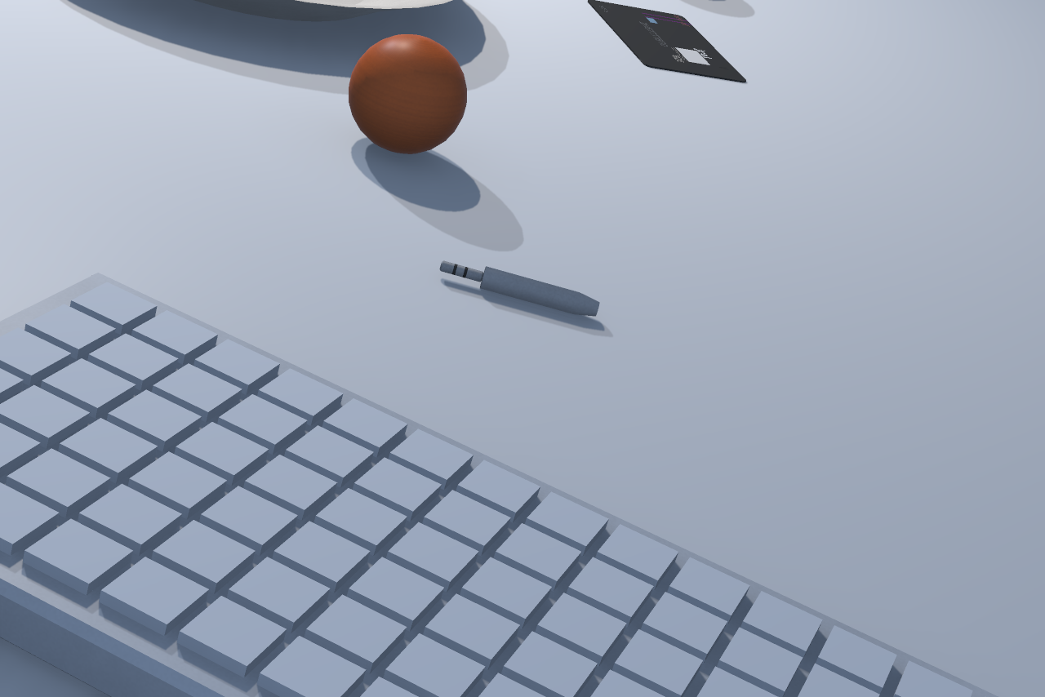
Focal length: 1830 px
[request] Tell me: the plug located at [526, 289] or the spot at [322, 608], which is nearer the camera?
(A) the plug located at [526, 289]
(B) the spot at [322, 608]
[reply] (B)
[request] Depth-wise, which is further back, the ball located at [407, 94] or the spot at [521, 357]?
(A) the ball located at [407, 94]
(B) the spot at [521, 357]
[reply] (A)
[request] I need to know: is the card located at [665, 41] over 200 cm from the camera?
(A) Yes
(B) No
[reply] (B)
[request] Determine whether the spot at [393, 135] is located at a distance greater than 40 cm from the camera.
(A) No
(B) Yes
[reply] (B)
